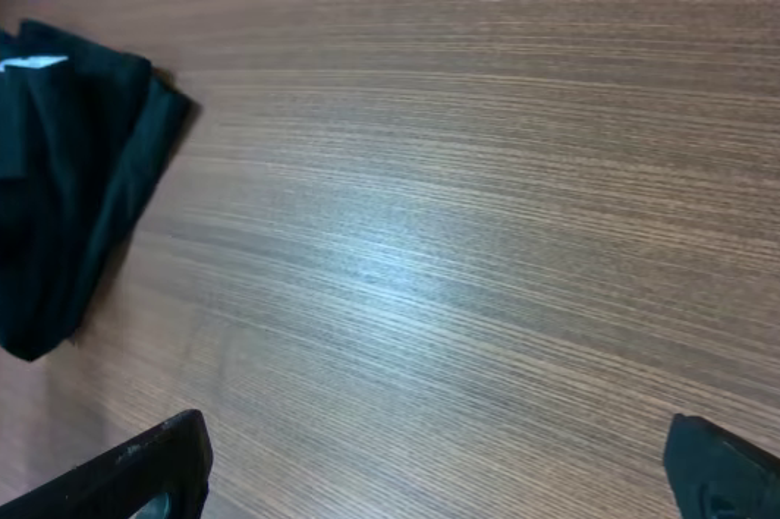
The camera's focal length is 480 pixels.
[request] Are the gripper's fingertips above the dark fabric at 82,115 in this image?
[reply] No.
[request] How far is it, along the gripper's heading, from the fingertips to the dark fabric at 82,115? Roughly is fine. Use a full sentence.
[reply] The axial distance from the jaws to the dark fabric at 82,115 is 32 centimeters.
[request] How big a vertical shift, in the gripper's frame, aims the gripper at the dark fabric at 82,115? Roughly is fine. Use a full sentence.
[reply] The gripper's vertical error to the dark fabric at 82,115, expressed in its own frame, is 2 centimeters up.
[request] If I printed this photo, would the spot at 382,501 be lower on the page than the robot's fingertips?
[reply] Yes.
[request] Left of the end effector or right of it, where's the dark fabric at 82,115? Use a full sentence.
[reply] In this image, the dark fabric at 82,115 sits on the gripper's left.
